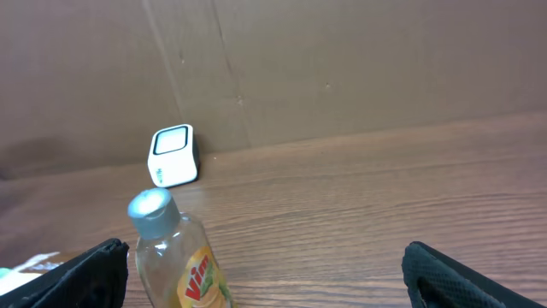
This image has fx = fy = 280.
Estimate the distance between the fingertips and the bottle located at (183, 279). (Unit: centimeters)

13.8

